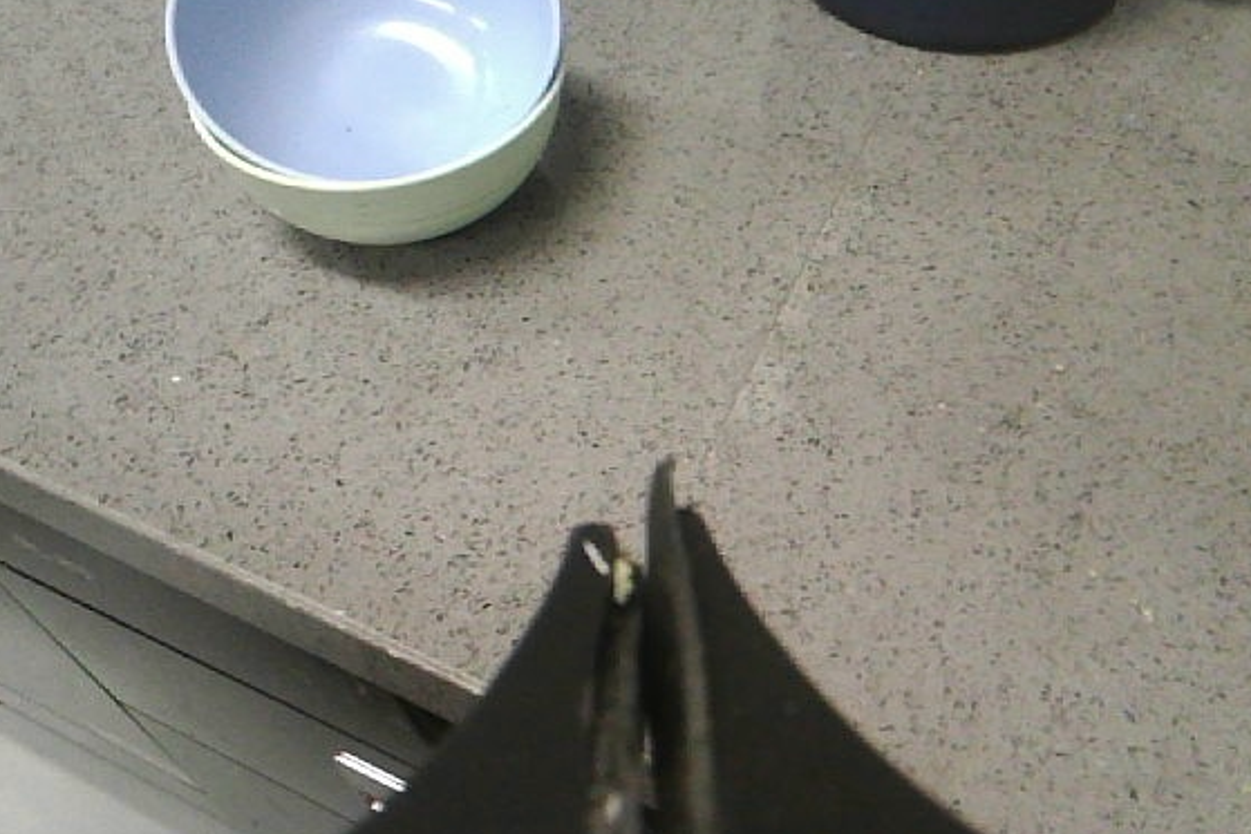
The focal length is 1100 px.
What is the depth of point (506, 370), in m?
0.372
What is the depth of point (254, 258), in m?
0.411
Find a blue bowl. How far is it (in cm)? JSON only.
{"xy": [365, 14], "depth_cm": 42.9}
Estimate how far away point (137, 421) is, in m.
0.363
